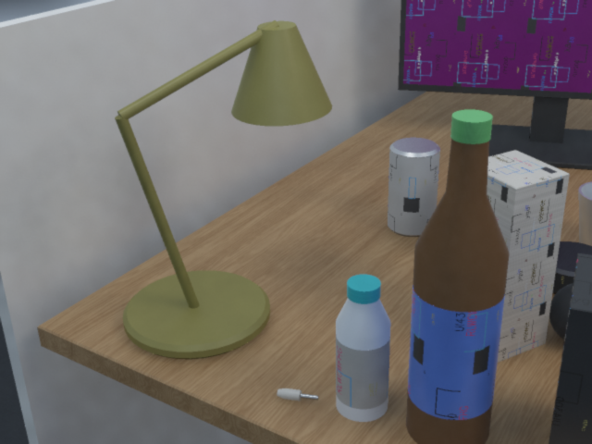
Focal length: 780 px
- Please report the distance between the lens and the bottle at (x=458, y=299).
[A] 369.2 centimetres [B] 62.0 centimetres [C] 112.3 centimetres [D] 203.6 centimetres
- B
- Find which of the can at (x=413, y=185) and the plug at (x=294, y=394) lies farther from the camera.
[A] the can [B] the plug
- A
- what is distance of pixel (x=42, y=111) to the camera
[A] 86.7 centimetres [B] 44.8 centimetres
- A
- Does pixel (x=200, y=58) fall at a range of less than 70 centimetres from the camera?
[A] No [B] Yes
- A
- Find the depth of pixel (x=197, y=254).
[A] 103.3 centimetres [B] 51.2 centimetres
- A
- How far is pixel (x=13, y=78) from me, looking through this camera?
[A] 82.6 centimetres [B] 50.9 centimetres
- A
